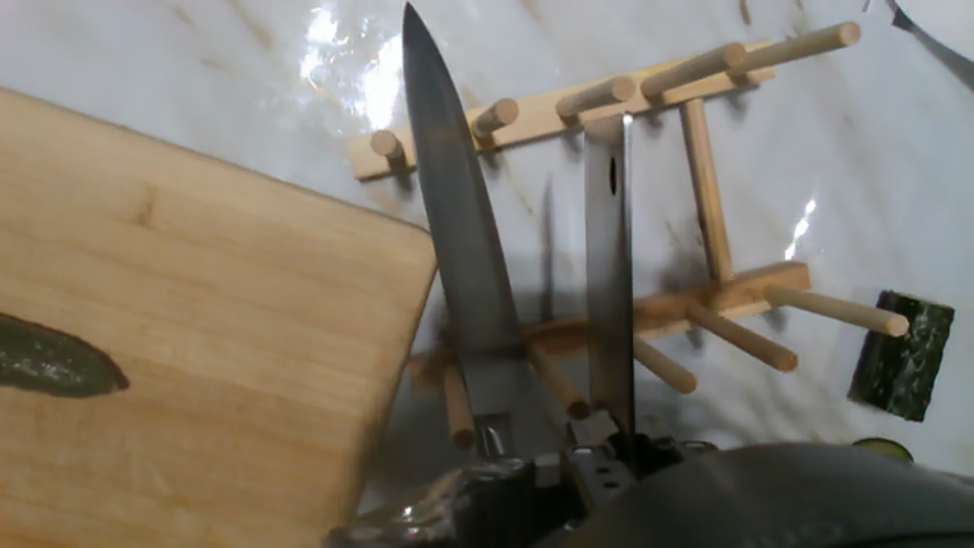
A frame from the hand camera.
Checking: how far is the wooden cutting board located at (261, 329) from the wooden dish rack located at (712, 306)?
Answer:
~225 mm
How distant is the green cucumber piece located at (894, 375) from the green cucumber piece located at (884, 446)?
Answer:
~56 mm
